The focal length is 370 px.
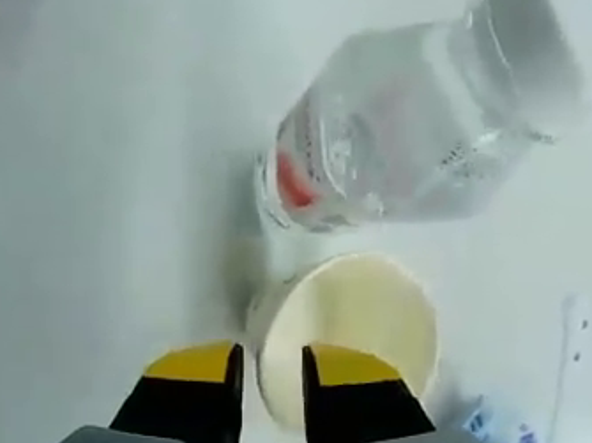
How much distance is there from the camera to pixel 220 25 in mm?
211

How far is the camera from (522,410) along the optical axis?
26.2 cm

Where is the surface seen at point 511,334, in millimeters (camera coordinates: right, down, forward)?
(175, 96, 261)

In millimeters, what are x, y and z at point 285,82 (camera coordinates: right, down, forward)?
(-6, -86, 221)

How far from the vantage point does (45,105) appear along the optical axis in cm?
17.5

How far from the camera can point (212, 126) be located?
0.673 ft

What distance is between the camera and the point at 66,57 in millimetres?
180

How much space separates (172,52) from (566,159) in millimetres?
368

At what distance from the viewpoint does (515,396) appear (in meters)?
0.260

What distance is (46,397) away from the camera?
0.162 m

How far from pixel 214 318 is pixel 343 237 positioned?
0.288ft

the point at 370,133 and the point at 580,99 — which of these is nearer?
the point at 580,99

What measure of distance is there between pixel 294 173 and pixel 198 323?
11.2 cm

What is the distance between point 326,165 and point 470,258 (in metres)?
0.194

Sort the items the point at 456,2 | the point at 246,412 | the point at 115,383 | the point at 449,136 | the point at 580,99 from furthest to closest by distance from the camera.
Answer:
the point at 456,2 > the point at 246,412 > the point at 115,383 > the point at 449,136 > the point at 580,99

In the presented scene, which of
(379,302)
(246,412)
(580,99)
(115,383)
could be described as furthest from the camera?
(246,412)

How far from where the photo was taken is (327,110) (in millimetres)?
98

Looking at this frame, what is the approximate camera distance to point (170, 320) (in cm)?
18.9

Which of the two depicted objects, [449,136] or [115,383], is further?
[115,383]

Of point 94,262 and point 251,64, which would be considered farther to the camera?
point 251,64

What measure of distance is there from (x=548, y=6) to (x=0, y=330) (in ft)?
0.838

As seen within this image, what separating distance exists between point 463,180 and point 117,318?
0.177 meters

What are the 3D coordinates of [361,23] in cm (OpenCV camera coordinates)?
(5.0, -14.2, 24.4)
